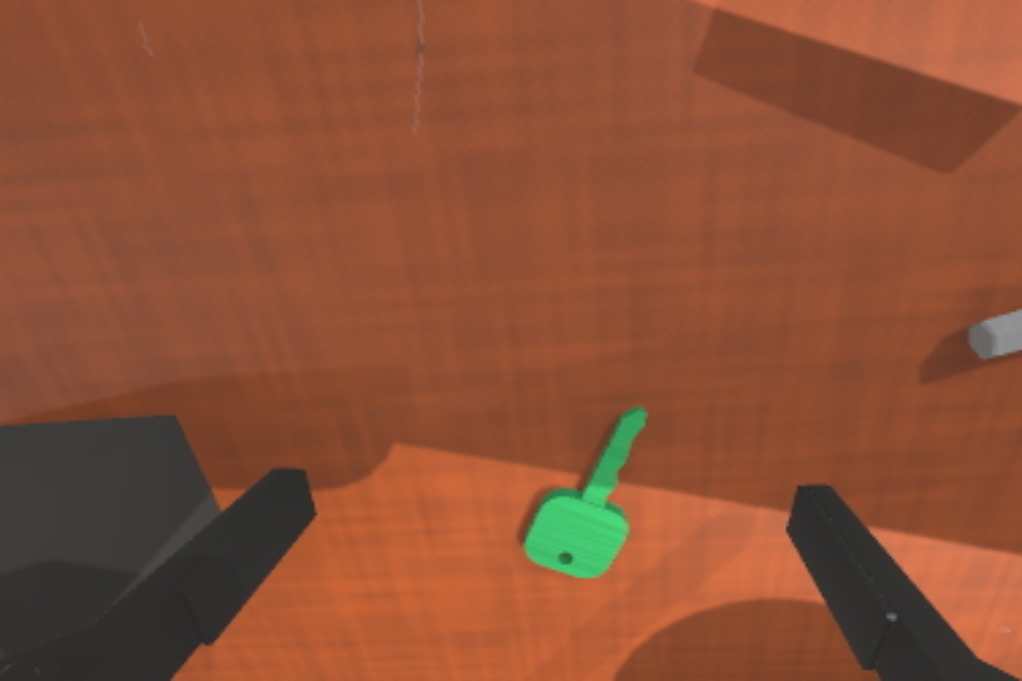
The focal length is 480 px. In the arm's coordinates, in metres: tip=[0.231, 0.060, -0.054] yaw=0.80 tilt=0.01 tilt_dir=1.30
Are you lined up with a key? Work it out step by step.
Key: pixel (586, 516)
Where the gripper would land: (551, 477)
Gap right in the picture ≈ 0.008 m
Gap up in the picture ≈ -0.009 m
Picture right, in the arm's axes = (cos(yaw), sin(yaw)) = (cos(0.80), sin(0.80)) = (0.697, 0.717)
Picture up, in the arm's axes = (-sin(yaw), cos(yaw)) = (-0.717, 0.697)
Move = gap right × picture right + gap up × picture up = 0.008 × (0.697, 0.717) + (-0.009) × (-0.717, 0.697) = (0.012, -0.001) m
Goal = tip + move = (0.231, 0.060) + (0.012, -0.001) = (0.243, 0.059) m
Distance to move = √(0.012² + (-0.001)²) = 0.012 m
Lined up (within 0.02 m)? 0.012 < 0.02, so yes
